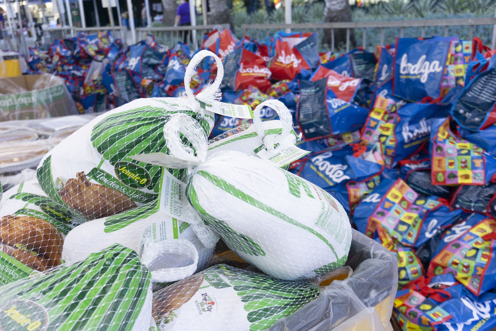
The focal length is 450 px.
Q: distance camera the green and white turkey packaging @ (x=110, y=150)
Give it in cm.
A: Roughly 95.2 centimeters from the viewpoint.
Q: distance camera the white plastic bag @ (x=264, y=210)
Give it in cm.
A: Roughly 83.4 centimeters from the viewpoint.
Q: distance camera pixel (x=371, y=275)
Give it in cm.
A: Roughly 91.2 centimeters from the viewpoint.
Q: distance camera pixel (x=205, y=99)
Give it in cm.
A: Roughly 100.3 centimeters from the viewpoint.
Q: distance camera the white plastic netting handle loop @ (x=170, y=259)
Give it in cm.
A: Roughly 89.0 centimeters from the viewpoint.
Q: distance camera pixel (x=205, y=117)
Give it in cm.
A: Roughly 102.0 centimeters from the viewpoint.
